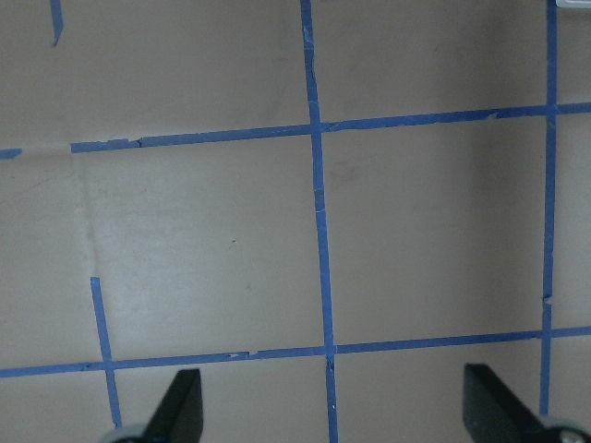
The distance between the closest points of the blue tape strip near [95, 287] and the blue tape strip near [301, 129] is 5.3 in.
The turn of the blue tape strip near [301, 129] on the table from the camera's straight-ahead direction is 84°.
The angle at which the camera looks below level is 80°.
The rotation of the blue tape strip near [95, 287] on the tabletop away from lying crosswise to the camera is 86°.
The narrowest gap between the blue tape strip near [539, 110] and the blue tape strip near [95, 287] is 11.4 in.
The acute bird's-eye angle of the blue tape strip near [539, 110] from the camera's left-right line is 4°.
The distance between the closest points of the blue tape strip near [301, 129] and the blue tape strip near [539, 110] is 0.5 in.
